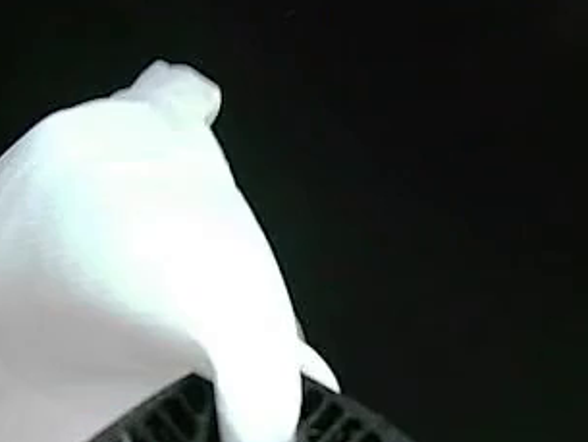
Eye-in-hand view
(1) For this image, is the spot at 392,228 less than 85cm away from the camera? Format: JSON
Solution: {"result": true}
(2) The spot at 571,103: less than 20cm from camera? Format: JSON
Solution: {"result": false}
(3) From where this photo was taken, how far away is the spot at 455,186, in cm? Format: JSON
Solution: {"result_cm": 38.3}
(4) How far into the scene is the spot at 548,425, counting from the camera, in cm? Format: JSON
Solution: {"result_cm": 35.7}
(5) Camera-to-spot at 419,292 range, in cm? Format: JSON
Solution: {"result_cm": 36.4}
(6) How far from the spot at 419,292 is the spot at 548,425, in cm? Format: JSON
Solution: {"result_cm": 7.5}
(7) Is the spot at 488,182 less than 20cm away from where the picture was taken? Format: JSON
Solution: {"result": false}
